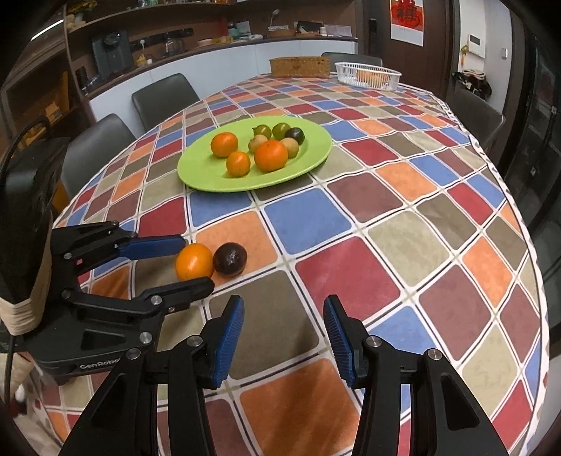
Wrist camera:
what is distance between the white basket seen at <368, 76> and the spot at <202, 220>
[mm] 719 millimetres
Range to the white basket seen at <368, 76>? [mm] 527 millimetres
camera to the green plate seen at <210, 175> distance pls
[mm] 250 millimetres
What's the camera's distance to the spot at <403, 77>? [mm] 1449 millimetres
Quick one: depth of the spot at <140, 253>? [mm] 148 millimetres
Looking at this photo, what's the depth of the spot at <354, 116>? [mm] 377 millimetres
is the spot at <397, 210> more distant from the lens than the spot at <359, 335>
(Y/N) Y
